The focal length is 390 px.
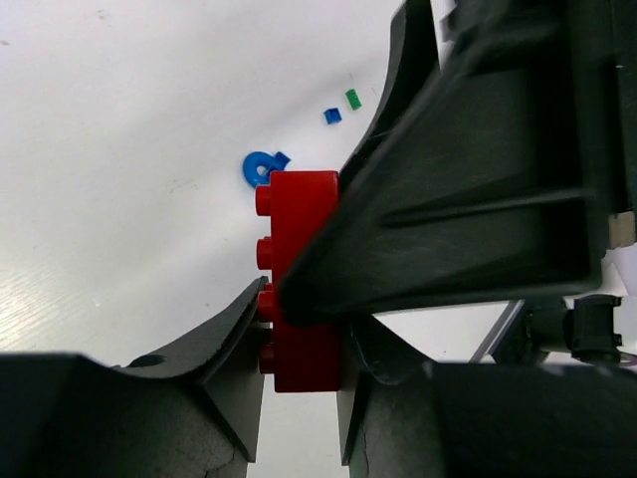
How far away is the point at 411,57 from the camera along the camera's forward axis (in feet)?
0.490

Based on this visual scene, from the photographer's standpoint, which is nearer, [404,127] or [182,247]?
[404,127]

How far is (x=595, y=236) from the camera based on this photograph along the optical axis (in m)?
0.088

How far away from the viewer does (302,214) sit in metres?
0.112

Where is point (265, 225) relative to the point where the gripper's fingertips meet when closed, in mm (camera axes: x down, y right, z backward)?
(-34, -48, -254)

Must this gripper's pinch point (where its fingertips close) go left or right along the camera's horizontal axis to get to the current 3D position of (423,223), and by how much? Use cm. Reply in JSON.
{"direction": "right", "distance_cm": 3.2}

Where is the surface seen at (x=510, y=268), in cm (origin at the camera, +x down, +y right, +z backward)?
(0.7, 4.8, -9.7)

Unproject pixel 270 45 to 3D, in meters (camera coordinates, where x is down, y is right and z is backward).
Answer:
(-0.222, -0.053, -0.439)

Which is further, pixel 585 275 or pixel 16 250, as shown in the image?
pixel 16 250

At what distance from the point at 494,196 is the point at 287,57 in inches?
16.32

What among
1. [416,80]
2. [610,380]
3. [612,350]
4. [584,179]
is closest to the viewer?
[610,380]

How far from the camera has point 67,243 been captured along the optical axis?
12.32 inches

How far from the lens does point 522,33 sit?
83 millimetres

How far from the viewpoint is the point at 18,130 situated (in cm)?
30.7

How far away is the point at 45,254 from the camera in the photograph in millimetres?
304

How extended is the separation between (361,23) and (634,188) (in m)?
0.510

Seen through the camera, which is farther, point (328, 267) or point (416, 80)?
point (416, 80)

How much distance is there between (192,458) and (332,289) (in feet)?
0.159

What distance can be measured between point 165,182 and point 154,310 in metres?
0.116

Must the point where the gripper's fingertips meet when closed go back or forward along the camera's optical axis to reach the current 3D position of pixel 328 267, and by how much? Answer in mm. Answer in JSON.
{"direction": "back", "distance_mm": 53}

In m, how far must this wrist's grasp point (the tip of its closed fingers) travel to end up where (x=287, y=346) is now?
0.038

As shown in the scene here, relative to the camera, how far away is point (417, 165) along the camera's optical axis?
9.4 centimetres

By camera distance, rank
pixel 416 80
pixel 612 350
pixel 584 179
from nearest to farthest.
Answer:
pixel 584 179 → pixel 416 80 → pixel 612 350

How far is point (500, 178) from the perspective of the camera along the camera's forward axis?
0.094 meters

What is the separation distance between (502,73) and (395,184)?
35 millimetres

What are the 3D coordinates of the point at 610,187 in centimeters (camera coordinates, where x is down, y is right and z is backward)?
(-1.2, 6.8, -8.9)

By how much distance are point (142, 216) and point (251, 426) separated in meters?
0.287
